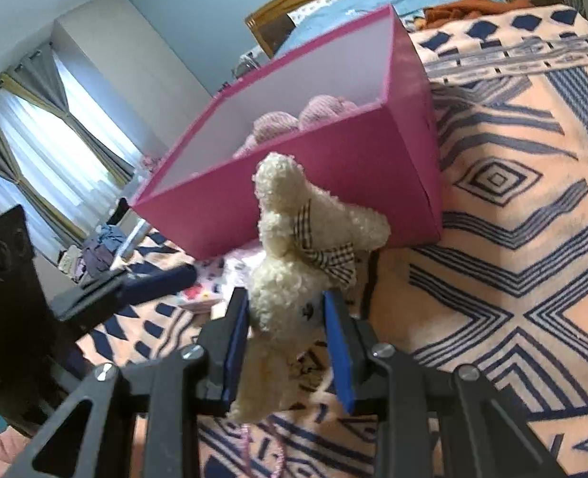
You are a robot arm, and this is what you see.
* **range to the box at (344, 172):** 15 cm
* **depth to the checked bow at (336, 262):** 13 cm
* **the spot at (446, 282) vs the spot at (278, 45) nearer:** the spot at (446, 282)
